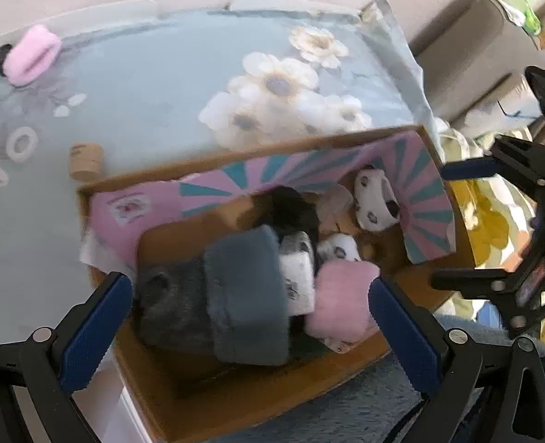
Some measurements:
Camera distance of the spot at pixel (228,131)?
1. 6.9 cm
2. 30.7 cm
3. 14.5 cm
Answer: 2.
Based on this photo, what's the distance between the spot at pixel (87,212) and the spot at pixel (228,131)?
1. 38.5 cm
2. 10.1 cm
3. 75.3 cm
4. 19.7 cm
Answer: 4.
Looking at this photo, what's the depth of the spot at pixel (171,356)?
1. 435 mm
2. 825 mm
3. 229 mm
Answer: 3.
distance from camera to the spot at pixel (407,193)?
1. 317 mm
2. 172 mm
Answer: 1.
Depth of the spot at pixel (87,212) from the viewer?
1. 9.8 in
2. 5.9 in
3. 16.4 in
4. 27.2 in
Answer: 2.
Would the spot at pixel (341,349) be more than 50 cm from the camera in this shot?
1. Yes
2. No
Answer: 2.
